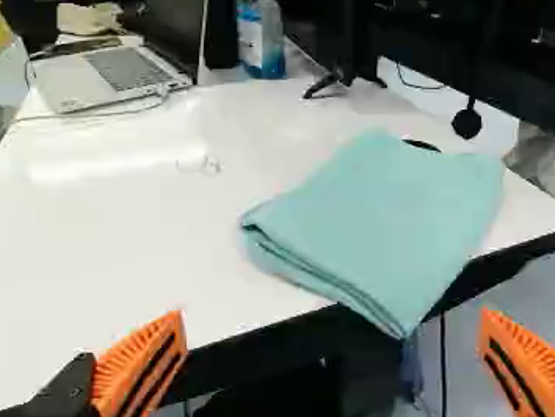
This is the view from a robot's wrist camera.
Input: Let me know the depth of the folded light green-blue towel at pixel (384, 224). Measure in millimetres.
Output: 345 millimetres.
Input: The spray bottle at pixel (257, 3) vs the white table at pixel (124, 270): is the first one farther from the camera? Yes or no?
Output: Yes.
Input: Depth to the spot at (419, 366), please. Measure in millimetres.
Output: 997 millimetres.
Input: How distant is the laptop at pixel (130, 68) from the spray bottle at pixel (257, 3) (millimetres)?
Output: 279 millimetres.
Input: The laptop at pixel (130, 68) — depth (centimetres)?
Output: 78.3 centimetres.
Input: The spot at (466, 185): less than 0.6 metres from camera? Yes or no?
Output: Yes.
